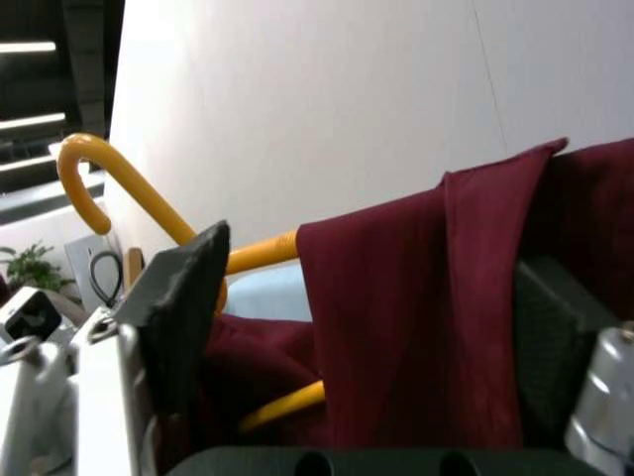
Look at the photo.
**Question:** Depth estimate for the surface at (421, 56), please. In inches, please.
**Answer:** roughly 23.0in

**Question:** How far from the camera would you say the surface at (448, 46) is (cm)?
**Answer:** roughly 54.6cm

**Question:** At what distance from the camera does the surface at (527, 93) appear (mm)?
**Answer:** roughly 479mm

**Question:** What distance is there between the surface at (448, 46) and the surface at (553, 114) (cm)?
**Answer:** roughly 18.3cm

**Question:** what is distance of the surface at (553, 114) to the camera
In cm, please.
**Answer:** roughly 46.3cm

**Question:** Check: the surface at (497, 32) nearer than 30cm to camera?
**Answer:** no

